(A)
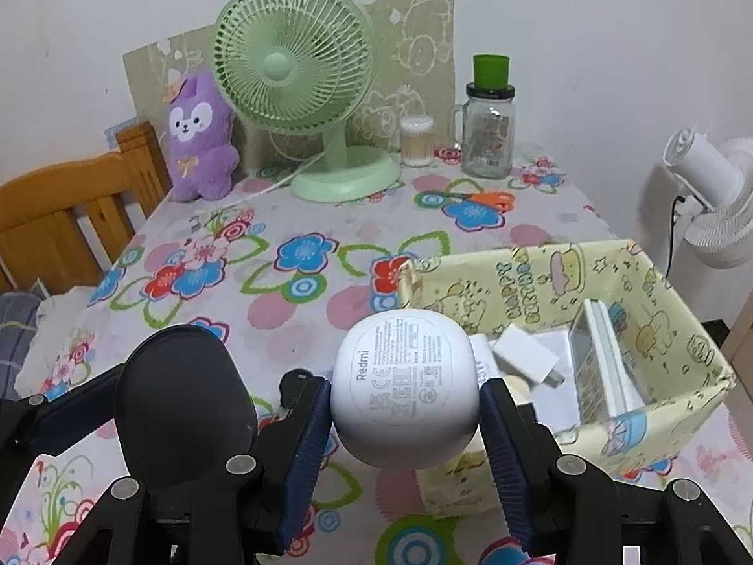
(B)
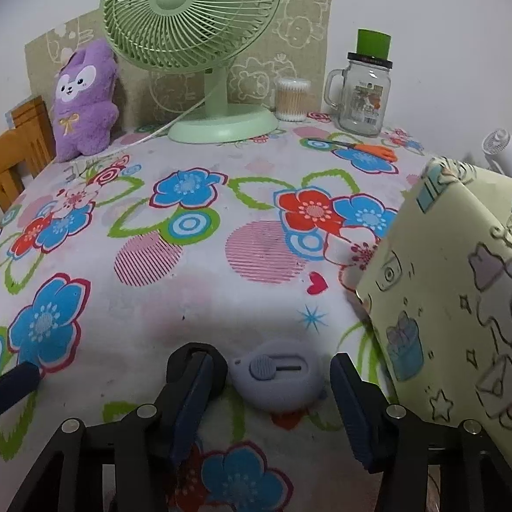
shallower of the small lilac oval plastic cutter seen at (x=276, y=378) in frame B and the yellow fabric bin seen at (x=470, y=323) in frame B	yellow fabric bin
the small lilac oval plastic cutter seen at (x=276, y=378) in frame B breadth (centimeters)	4.3
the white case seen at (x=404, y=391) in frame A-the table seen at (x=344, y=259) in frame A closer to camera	white case
